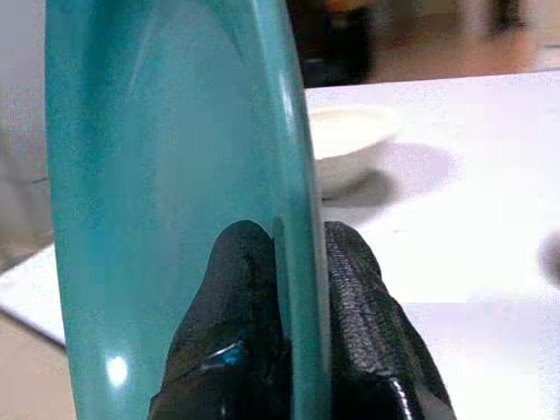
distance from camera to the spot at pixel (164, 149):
14.4 cm
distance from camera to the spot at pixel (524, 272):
34.1 cm
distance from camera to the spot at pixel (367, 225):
43.3 cm
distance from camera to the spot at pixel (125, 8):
13.8 cm
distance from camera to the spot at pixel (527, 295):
32.3 cm
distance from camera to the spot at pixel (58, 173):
19.2 cm
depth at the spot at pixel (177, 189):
14.1 cm
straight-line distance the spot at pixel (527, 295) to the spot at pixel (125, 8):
30.8 cm
